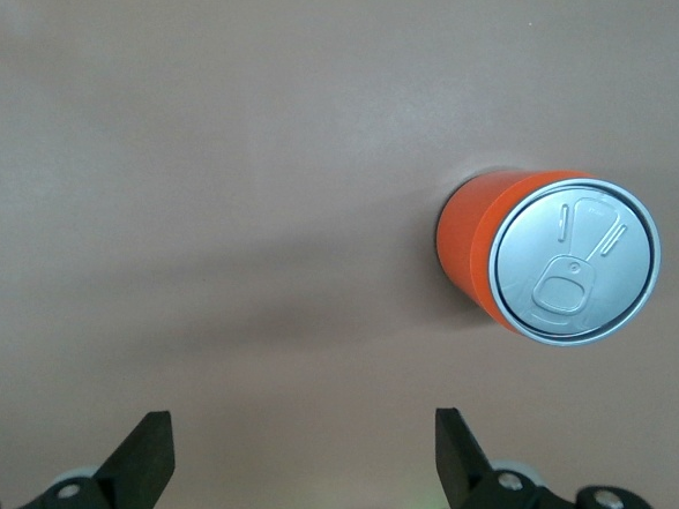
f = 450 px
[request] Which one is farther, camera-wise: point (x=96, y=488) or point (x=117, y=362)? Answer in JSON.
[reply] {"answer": "point (x=117, y=362)"}
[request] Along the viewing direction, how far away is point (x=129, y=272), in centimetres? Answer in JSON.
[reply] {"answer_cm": 64.7}
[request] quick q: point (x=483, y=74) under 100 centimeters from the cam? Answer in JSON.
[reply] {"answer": true}
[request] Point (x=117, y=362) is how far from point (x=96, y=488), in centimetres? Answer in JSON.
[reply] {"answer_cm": 64.6}
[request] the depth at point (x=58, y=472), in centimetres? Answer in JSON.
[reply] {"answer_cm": 71.2}
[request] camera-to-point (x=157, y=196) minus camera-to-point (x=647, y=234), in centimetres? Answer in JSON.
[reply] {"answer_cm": 19.9}
